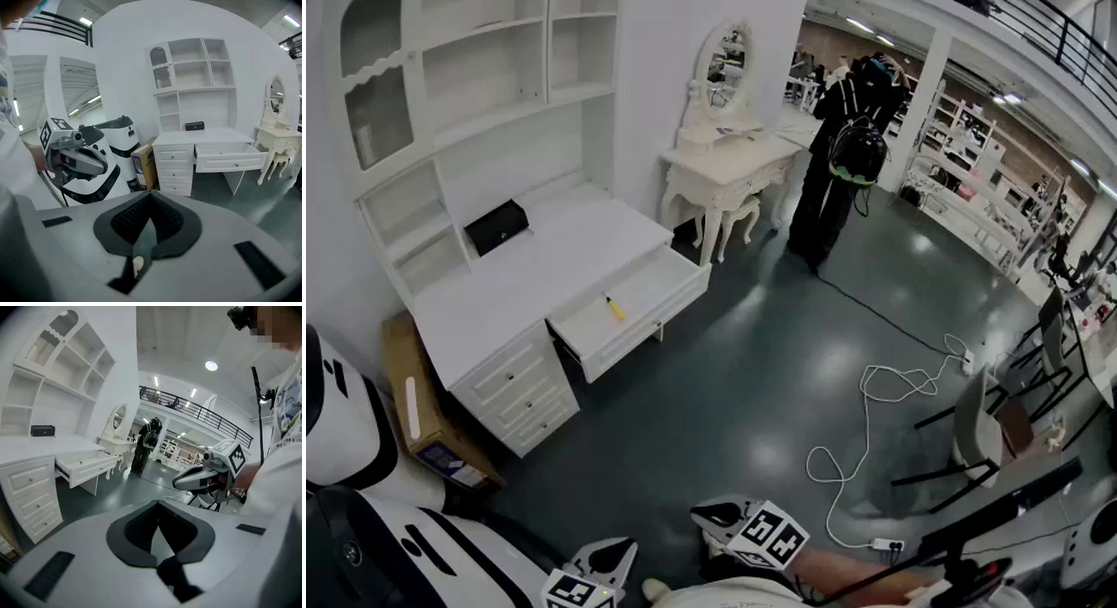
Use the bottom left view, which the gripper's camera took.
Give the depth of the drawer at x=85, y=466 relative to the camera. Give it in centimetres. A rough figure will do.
54cm

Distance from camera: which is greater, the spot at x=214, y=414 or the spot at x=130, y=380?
The spot at x=214, y=414

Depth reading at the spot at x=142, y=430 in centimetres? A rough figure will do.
209cm

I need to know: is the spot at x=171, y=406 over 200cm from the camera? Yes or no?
Yes

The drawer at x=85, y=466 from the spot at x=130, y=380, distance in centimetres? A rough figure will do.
196cm

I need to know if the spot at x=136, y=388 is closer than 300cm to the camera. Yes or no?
Yes

